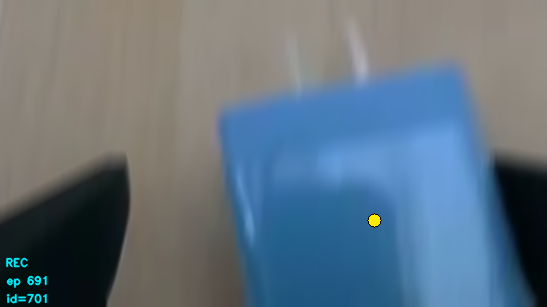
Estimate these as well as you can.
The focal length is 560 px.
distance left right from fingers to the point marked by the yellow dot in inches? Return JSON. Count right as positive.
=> {"right_in": 0.3}
